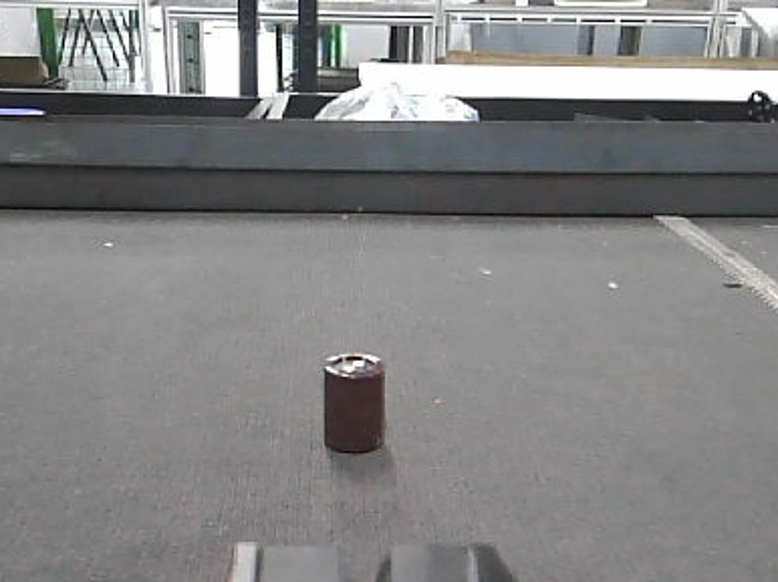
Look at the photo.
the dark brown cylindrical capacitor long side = 0.049 metres
